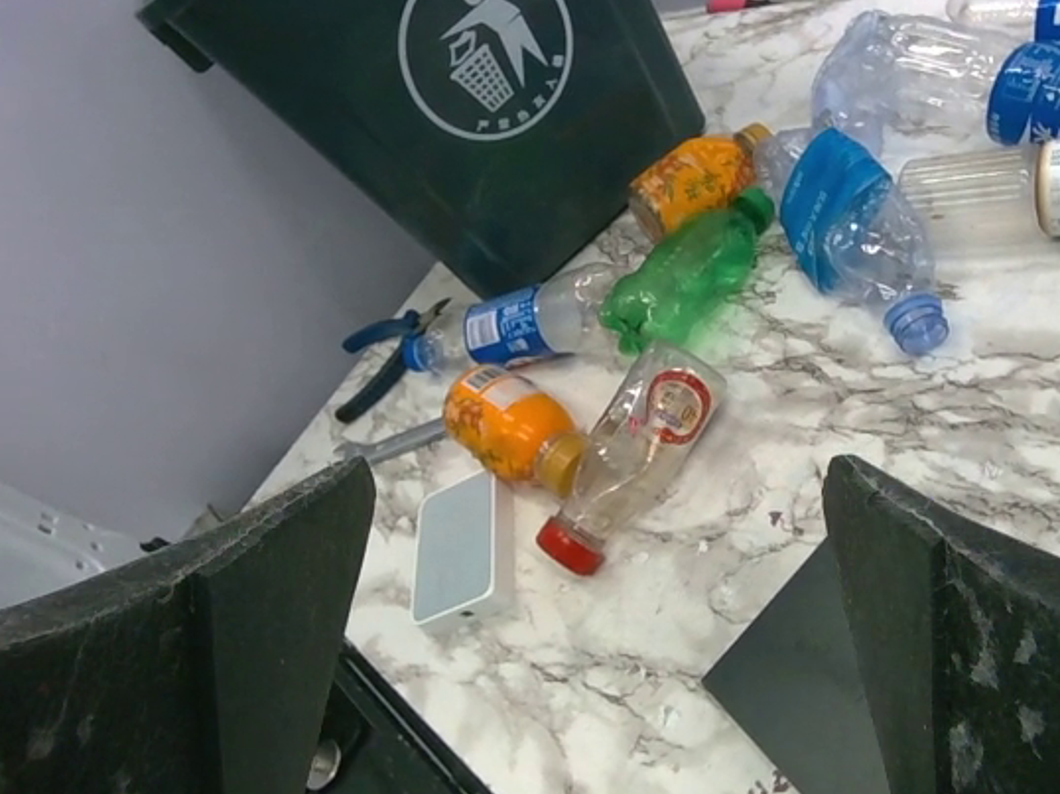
Ignore everything else; how wide is the green bottle @ (704, 263) (inches)? Digits only.
2.3

Ignore everything else; how wide is the orange bottle @ (525, 438) (inches)? Digits only.
2.5

Ignore everything else; how wide is the blue-labelled bottle @ (858, 237) (inches)? Digits only.
3.0

